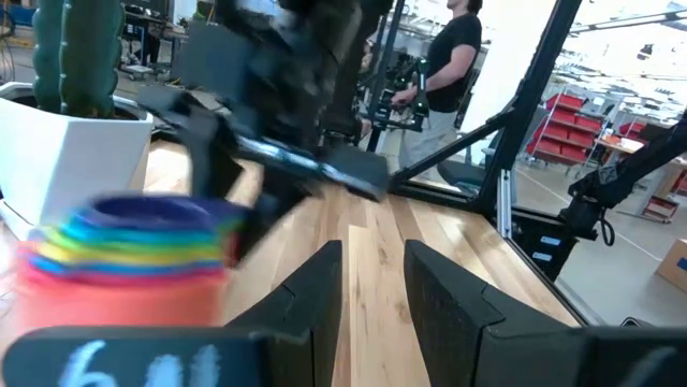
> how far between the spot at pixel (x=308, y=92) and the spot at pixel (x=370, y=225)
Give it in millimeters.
approx. 405 millimeters
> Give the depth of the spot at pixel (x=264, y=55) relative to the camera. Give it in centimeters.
approx. 17.2 centimeters
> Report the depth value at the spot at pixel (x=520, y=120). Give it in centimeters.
approx. 72.6 centimeters
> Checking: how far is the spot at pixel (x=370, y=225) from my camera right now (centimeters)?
approx. 60.0 centimeters
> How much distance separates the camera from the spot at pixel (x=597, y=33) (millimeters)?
approx. 4199 millimeters
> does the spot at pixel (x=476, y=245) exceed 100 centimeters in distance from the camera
no
